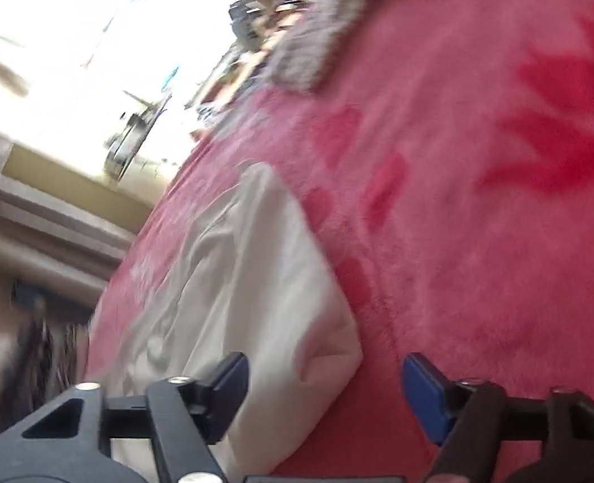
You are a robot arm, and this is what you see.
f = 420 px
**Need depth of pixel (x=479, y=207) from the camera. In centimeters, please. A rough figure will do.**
19 cm

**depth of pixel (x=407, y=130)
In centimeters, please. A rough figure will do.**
27 cm

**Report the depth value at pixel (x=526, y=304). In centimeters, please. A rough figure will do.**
15 cm

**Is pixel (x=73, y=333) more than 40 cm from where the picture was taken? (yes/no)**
yes

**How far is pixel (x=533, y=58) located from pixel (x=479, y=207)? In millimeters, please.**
101 mm

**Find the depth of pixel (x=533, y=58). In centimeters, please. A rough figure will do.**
20 cm

